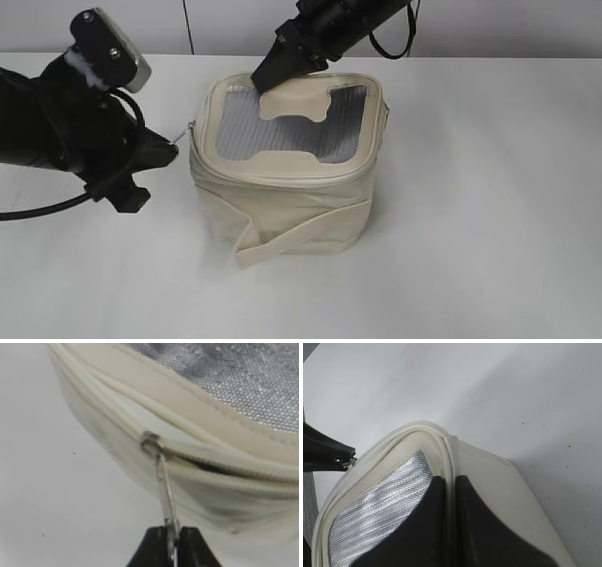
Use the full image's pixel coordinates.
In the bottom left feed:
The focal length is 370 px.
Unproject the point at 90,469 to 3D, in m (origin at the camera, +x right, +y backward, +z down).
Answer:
(-0.045, -0.284, 0.011)

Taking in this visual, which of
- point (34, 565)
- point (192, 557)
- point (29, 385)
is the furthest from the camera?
point (29, 385)

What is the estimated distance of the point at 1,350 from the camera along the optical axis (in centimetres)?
36.2

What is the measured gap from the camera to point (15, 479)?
294 millimetres

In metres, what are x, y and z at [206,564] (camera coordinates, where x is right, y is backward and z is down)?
(0.014, -0.092, 0.028)

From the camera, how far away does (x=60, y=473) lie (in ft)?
0.94

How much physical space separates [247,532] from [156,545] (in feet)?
0.50

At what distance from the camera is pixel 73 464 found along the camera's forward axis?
289mm

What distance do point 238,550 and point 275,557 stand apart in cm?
2.3

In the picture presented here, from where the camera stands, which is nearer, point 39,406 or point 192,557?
point 192,557

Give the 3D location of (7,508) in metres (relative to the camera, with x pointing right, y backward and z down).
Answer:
(-0.107, -0.284, 0.041)

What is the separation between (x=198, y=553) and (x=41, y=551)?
0.632 ft

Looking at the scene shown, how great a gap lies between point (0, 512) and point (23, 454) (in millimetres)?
49

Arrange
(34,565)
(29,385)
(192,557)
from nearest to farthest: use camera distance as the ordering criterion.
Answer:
(192,557) < (34,565) < (29,385)

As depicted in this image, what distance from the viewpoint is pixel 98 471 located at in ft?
0.92

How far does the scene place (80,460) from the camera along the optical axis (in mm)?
289

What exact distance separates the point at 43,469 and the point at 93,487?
1.83 inches

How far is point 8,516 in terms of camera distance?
28.1 centimetres

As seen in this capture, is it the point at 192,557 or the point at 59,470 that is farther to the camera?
the point at 59,470

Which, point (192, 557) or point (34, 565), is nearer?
point (192, 557)

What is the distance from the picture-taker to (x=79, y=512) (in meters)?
0.27

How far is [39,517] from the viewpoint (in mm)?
275
